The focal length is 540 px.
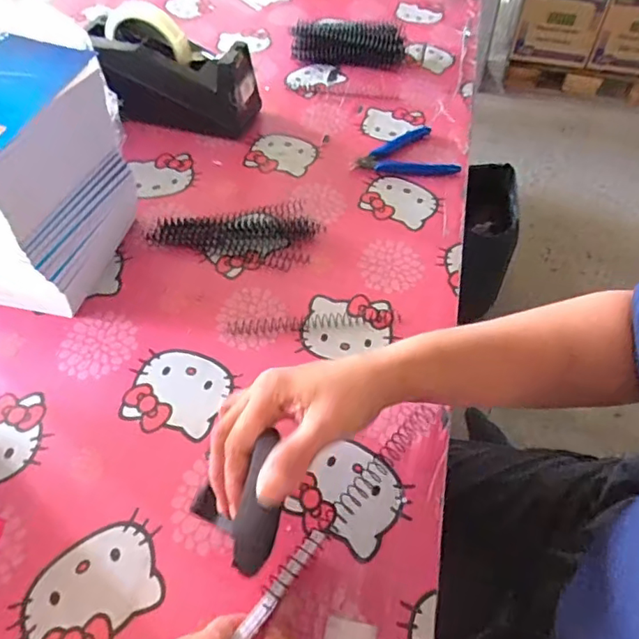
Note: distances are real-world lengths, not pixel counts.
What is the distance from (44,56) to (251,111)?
26.7 cm

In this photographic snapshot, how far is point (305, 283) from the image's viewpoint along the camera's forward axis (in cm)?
50.9

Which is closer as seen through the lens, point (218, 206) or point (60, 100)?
point (60, 100)

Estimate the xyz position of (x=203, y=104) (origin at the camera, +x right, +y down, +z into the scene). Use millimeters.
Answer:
(-133, -248, 614)

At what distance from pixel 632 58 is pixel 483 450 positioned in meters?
2.19

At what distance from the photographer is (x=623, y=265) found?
1.71 metres

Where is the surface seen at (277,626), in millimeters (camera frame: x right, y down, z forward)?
(-21, 157, 289)

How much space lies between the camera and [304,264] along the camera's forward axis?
52.2 cm

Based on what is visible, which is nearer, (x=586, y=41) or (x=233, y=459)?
(x=233, y=459)

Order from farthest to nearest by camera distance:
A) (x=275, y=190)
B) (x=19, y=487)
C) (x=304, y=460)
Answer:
(x=275, y=190) → (x=19, y=487) → (x=304, y=460)

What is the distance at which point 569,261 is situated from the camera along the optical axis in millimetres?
1689

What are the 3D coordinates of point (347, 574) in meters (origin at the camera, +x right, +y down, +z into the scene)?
(0.018, 0.167, 0.367)

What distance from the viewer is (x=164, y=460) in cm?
41.3

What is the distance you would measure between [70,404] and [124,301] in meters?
0.10

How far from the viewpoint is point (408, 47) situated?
77.4cm

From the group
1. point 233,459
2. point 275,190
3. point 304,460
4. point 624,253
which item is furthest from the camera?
point 624,253

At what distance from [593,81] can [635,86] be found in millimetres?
212

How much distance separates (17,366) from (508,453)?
1.421 feet

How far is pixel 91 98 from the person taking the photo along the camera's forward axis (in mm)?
433

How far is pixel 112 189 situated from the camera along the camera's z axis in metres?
0.49

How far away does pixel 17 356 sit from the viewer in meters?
0.47

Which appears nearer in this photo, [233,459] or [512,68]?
[233,459]

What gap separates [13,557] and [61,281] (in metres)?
0.20
